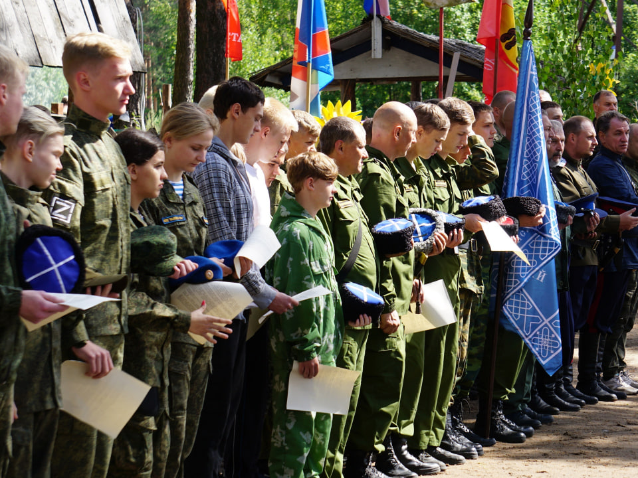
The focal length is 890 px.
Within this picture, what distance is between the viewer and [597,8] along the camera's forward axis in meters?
12.3

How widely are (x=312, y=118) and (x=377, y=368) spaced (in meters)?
1.56

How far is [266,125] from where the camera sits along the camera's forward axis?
446 centimetres

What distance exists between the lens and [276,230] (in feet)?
13.7

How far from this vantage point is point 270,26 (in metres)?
53.5

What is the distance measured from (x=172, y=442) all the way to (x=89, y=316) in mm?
764

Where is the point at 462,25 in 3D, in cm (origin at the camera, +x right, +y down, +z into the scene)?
(629, -939, 3880)

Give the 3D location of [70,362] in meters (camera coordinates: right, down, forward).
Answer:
(-0.83, 0.41, 2.99)

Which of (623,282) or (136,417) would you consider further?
(623,282)

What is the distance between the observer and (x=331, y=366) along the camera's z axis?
4.14 metres

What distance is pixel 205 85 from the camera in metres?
10.7

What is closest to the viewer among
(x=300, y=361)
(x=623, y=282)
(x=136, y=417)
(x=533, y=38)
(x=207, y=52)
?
(x=136, y=417)

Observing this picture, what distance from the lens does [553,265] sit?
6061mm

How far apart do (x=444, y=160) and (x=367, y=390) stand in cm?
174

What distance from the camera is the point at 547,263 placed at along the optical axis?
19.9 feet

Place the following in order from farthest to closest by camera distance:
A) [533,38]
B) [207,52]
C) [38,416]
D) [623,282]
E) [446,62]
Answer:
1. [533,38]
2. [446,62]
3. [207,52]
4. [623,282]
5. [38,416]

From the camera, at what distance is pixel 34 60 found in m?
5.84

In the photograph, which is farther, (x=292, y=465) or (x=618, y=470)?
(x=618, y=470)

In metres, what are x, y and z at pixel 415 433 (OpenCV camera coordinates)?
(0.58, 1.17, 5.32)

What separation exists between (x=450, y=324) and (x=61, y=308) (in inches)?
127

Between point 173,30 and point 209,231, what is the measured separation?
2277 inches

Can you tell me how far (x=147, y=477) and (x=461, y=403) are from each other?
2.97 m

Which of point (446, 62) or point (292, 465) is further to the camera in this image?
point (446, 62)
